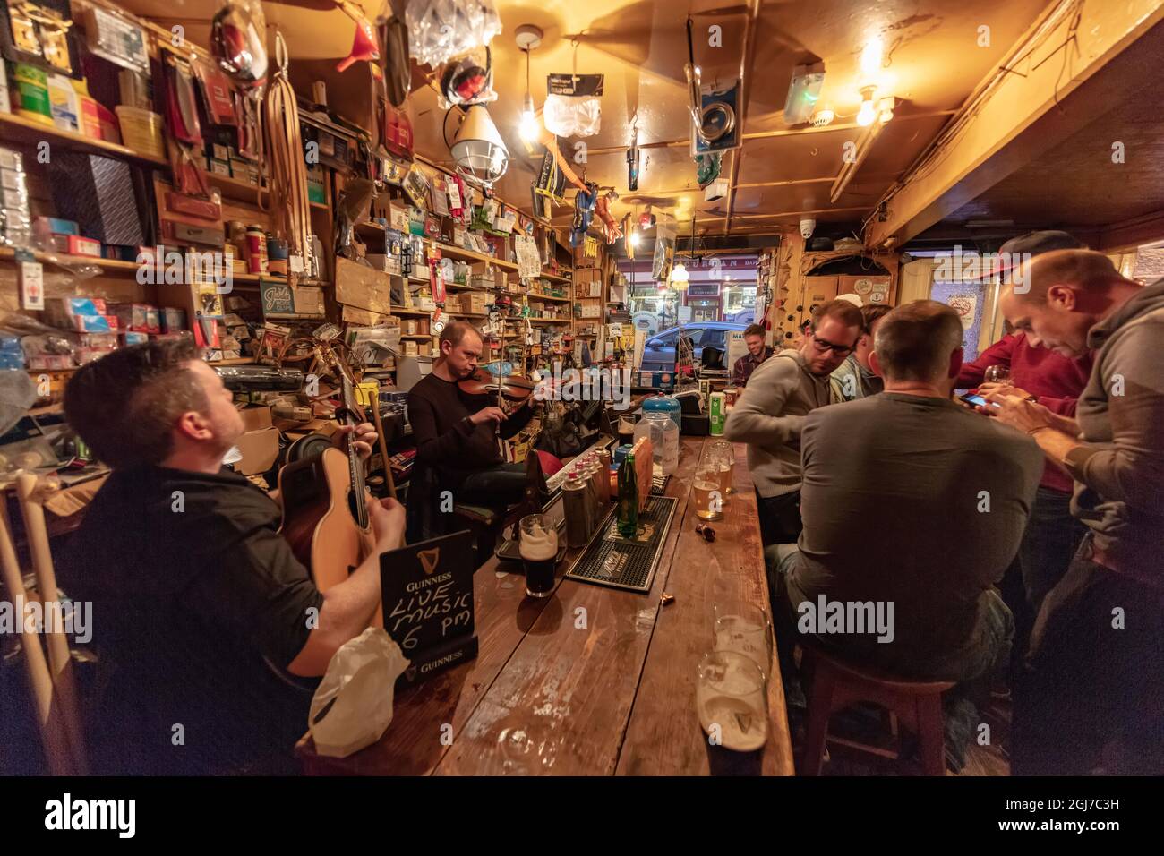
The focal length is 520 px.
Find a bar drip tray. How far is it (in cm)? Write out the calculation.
Pixel: (625, 551)
Edges: (581, 581), (676, 500)
Size in pixels = sqrt((676 - 581)^2 + (581 - 500)^2) = 125 px
Real size: about 30.0 cm
Depth = focal length * real size / size in pixels = 520 * 30.0 / 125 = 124.8 cm
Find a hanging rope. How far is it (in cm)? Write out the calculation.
Pixel: (286, 158)
Edges: (275, 33), (305, 270)
Size in pixels = sqrt((305 - 275)^2 + (270 - 33)^2) = 239 px
Real size: about 74.8 cm
Depth = focal length * real size / size in pixels = 520 * 74.8 / 239 = 162.7 cm
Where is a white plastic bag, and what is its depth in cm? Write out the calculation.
Pixel: (356, 694)
Edges: (327, 755), (384, 631)
Size in pixels = sqrt((384 - 327)^2 + (755 - 631)^2) = 136 px
Real size: about 19.8 cm
Depth = focal length * real size / size in pixels = 520 * 19.8 / 136 = 75.7 cm
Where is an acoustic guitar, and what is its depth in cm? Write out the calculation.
Pixel: (329, 507)
Edges: (324, 591), (338, 367)
Size in pixels = sqrt((338 - 324)^2 + (591 - 367)^2) = 224 px
Real size: about 51.0 cm
Depth = focal length * real size / size in pixels = 520 * 51.0 / 224 = 118.4 cm
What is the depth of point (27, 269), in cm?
134.7
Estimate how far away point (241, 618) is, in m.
0.839
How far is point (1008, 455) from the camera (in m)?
1.019
